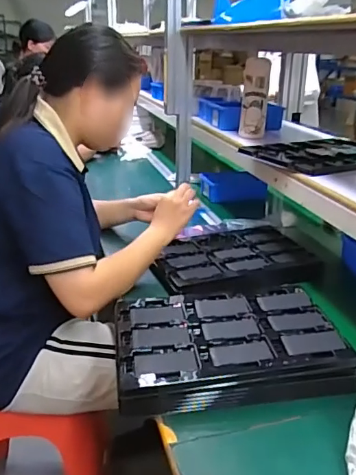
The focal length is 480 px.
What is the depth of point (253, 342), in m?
0.70
